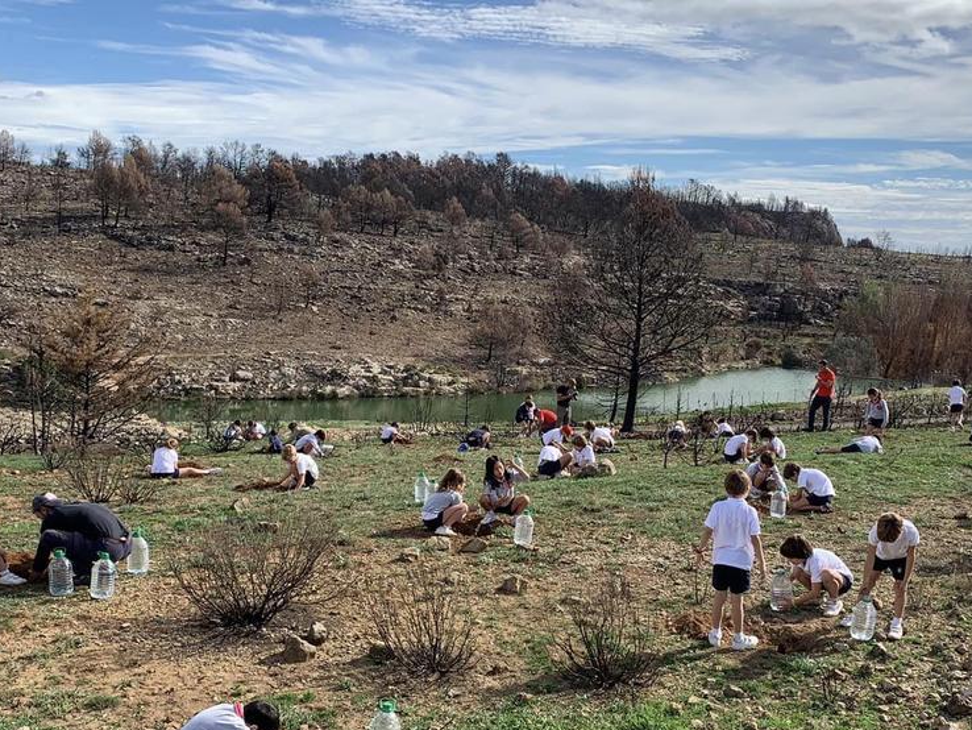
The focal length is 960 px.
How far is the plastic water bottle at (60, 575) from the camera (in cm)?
757.4
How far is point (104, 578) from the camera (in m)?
7.61
